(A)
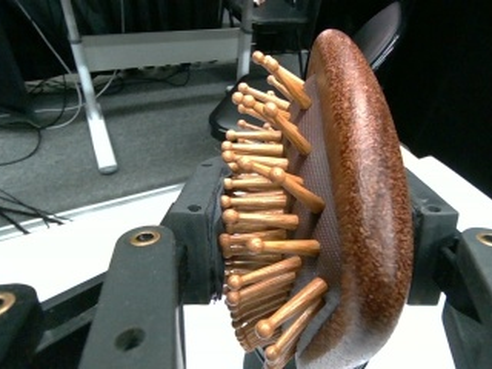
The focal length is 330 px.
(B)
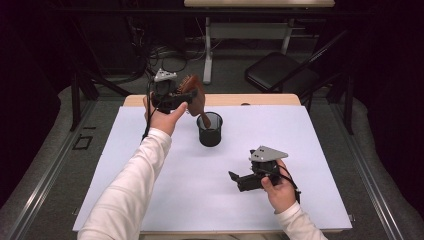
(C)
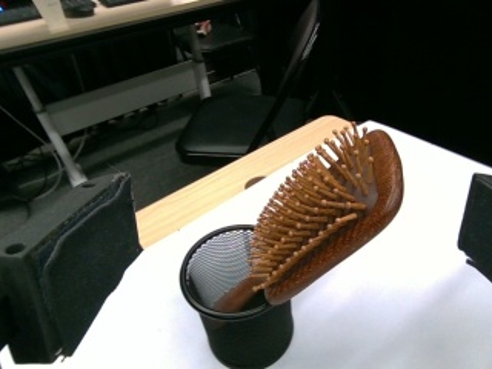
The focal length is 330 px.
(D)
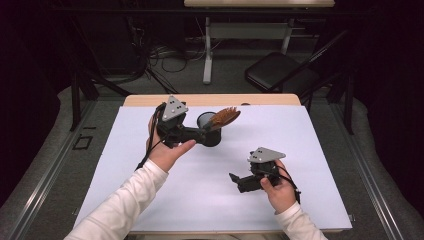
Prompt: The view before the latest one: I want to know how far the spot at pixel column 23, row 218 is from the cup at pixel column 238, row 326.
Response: About 1.52 m apart.

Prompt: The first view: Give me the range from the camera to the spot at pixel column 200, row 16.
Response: I'd say 1.80 m.

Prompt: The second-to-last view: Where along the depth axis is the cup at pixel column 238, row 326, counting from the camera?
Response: I'd say 0.25 m.

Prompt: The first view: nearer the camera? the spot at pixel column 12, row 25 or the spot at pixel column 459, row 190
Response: The nearer one is the spot at pixel column 459, row 190.

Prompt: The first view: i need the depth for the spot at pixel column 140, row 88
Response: I'd say 1.85 m.

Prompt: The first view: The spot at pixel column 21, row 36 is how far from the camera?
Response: Close to 1.47 m.

